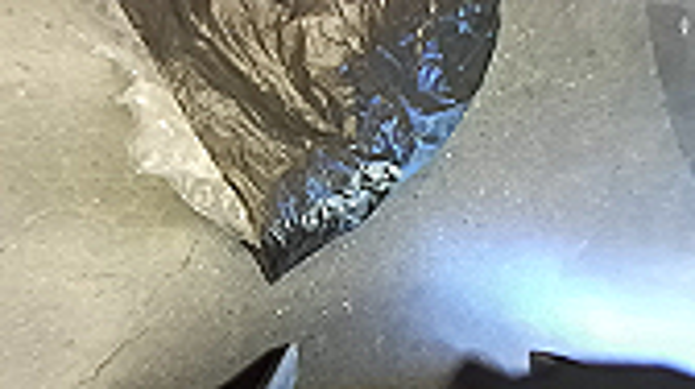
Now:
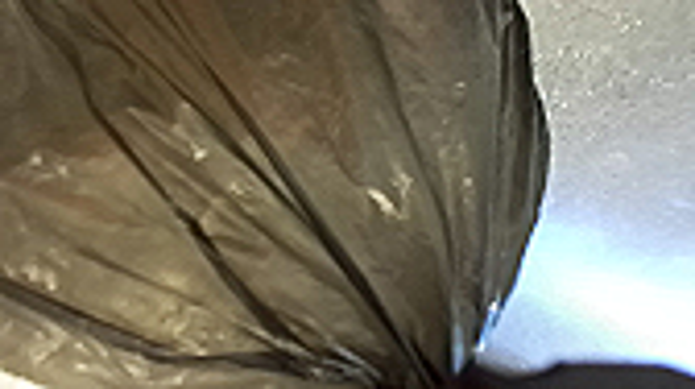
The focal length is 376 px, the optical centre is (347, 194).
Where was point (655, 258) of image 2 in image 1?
[594, 246]
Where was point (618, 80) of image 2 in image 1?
[525, 82]
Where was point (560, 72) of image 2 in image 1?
hidden
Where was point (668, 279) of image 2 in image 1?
[610, 265]
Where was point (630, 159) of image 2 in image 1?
[551, 152]
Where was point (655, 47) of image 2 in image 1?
[554, 52]
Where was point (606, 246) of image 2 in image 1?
[543, 235]
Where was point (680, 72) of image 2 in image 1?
[581, 73]
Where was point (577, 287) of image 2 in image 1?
[521, 278]
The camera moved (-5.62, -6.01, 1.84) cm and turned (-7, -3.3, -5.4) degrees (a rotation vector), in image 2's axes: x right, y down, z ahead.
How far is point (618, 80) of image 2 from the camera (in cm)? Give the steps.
In image 1: (525, 82)
Lens distortion: small
Corrected for the turn = (525, 82) rotated by (7, 3.3, 5.4) degrees = (574, 45)
Disparity in x = 574 − 618 = -44 px
Pixels from centre = 574 − 347 = 227 px
Depth = (focal length × move right − pixels from centre × move ahead) ÷ disparity = (376 × (-5.62) − 227 × 1.84) ÷ (-44) = (-2113.12 − 417.68) ÷ (-44) = -2530.8 ÷ (-44) = 57.5 cm
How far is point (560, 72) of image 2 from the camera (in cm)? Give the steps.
In image 1: hidden, so can't triangulate
Estimated depth ≈ 52.1 cm
